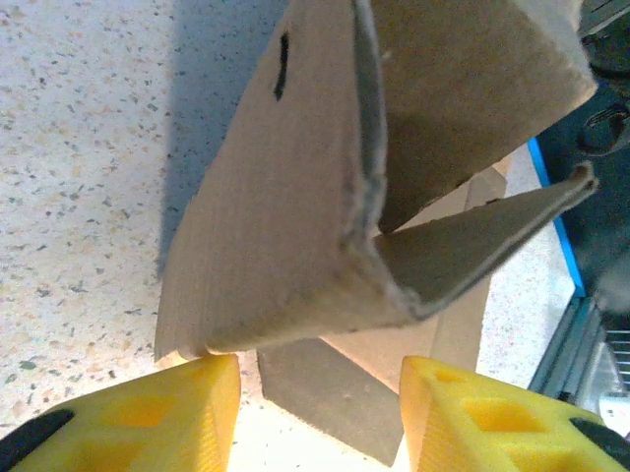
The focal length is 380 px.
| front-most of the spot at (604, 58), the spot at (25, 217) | The spot at (25, 217) |
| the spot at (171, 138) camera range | 192 mm |
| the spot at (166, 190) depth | 186 mm |
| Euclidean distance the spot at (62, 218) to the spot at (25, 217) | 12 mm |
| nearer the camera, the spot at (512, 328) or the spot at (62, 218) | The spot at (62, 218) |
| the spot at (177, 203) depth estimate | 188 mm |
